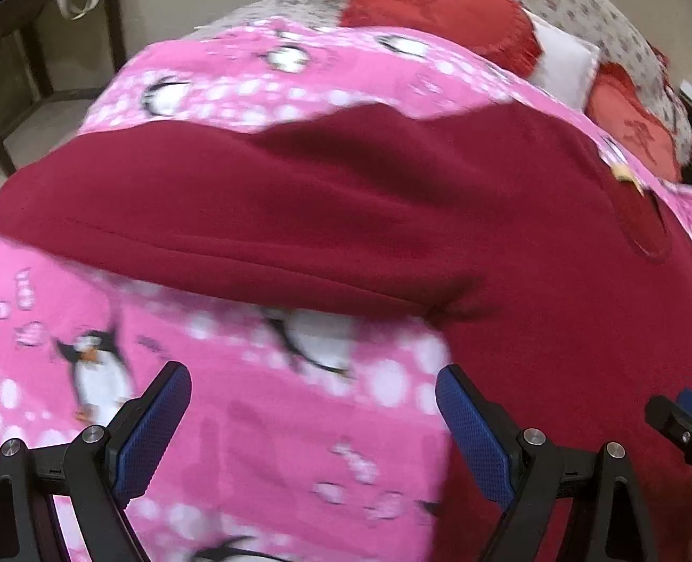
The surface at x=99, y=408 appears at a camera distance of 11cm.
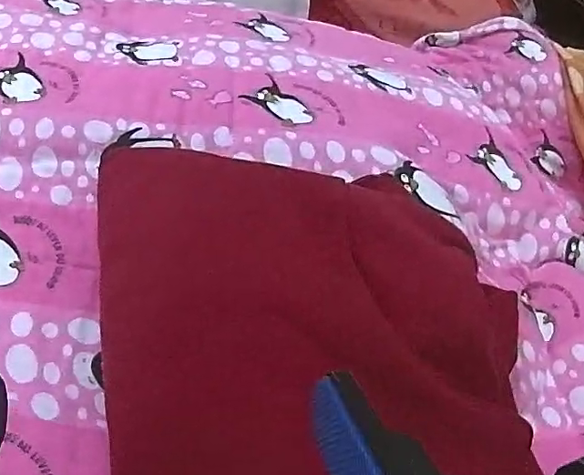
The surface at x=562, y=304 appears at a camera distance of 41cm.
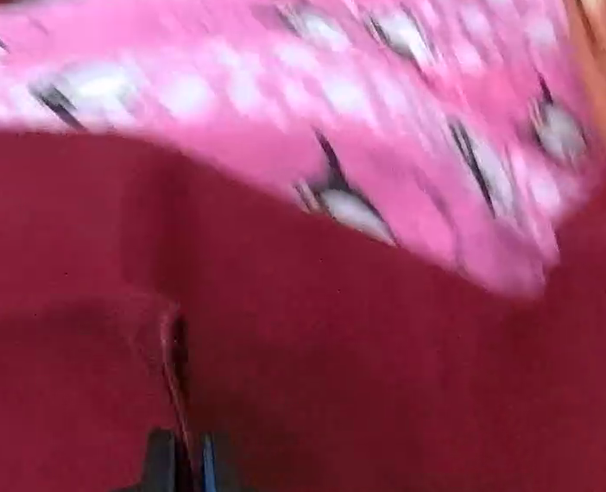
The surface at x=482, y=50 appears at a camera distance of 32cm.
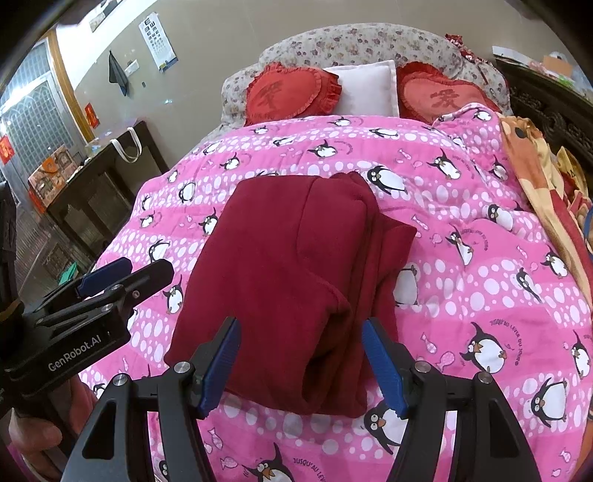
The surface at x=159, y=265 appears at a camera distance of 14cm.
